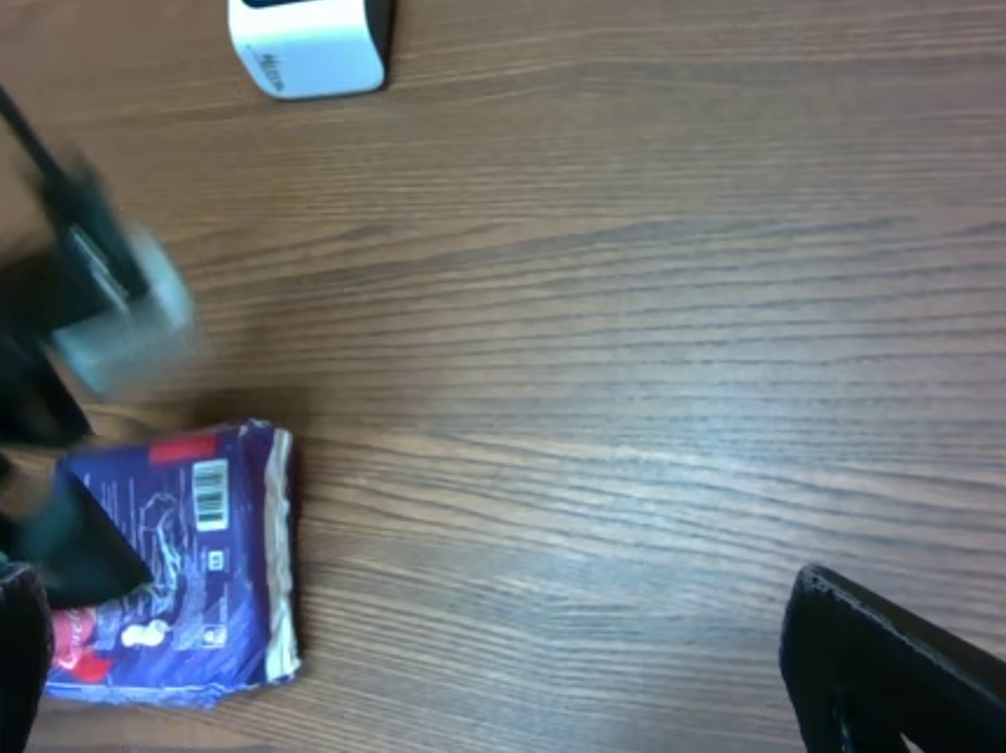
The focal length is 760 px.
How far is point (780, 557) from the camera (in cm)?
33.2
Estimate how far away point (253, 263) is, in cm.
47.3
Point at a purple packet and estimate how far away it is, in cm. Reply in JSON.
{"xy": [188, 644], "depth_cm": 34.6}
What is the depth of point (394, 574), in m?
0.384
